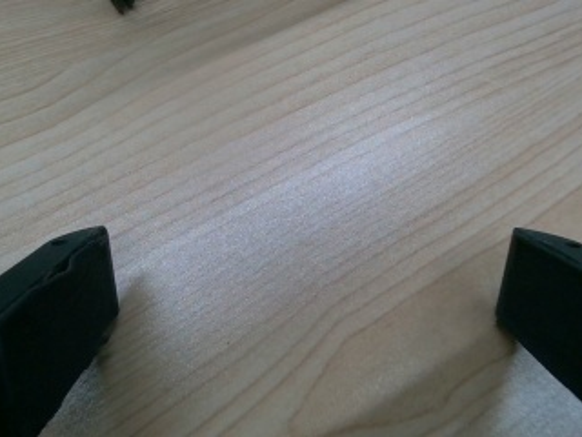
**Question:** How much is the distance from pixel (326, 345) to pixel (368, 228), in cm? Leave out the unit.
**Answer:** 3.3

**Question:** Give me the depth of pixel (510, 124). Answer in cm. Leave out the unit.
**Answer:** 12.8

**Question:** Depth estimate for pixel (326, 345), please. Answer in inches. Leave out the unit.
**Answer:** 3.7

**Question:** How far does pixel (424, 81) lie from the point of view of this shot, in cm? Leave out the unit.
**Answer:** 13.5

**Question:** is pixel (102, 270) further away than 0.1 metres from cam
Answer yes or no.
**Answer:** no

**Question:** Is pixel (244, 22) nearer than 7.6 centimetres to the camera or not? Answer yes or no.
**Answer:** no

